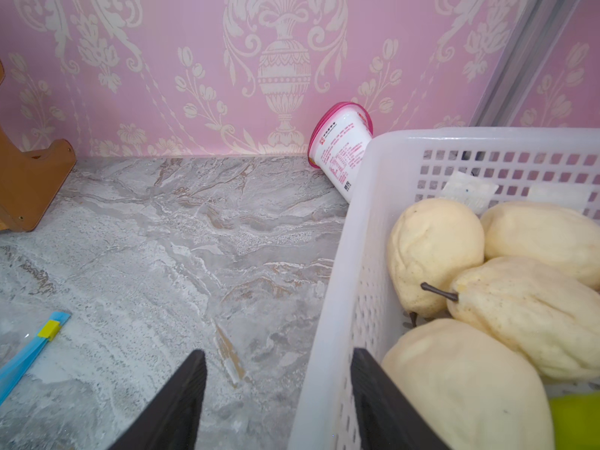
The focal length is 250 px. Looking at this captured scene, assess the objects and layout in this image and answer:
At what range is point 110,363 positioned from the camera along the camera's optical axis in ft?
0.63

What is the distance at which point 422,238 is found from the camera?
19.2cm

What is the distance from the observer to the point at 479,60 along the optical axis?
0.39 meters

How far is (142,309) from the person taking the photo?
0.741 feet

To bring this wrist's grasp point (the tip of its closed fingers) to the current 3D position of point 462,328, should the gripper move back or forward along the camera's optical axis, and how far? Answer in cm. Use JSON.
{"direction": "forward", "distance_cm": 5.1}

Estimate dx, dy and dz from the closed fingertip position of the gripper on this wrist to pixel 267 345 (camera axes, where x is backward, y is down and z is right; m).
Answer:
(-0.114, 0.045, -0.019)

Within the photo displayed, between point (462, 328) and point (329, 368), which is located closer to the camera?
point (329, 368)

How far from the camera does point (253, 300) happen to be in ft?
0.78

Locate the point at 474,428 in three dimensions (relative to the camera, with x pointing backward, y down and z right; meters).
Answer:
(-0.111, 0.077, 0.070)

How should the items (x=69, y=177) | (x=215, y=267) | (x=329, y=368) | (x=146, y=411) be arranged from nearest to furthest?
(x=146, y=411), (x=329, y=368), (x=215, y=267), (x=69, y=177)

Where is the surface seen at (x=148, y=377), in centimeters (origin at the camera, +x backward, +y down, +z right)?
(-18.7, 11.1, -11.8)

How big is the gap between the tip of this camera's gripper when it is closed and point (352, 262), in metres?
0.07

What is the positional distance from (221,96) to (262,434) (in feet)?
1.33

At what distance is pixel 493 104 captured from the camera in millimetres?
413

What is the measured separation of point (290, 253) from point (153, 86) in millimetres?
335

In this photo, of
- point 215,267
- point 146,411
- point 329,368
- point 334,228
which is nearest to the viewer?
point 146,411

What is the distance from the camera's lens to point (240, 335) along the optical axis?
214mm

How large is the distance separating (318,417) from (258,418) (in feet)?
0.32

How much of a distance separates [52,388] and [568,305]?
0.34 meters

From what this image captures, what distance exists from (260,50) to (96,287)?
350mm

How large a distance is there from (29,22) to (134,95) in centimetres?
14.5

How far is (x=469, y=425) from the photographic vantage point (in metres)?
0.11

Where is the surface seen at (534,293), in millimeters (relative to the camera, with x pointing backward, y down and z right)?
(-157, 36, 131)

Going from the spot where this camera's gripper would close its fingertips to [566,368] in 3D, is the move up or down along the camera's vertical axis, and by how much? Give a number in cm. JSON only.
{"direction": "down", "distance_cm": 2.0}

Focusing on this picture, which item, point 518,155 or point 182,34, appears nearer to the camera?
point 518,155

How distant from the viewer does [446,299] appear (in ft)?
0.61

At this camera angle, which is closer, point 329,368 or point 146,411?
point 146,411
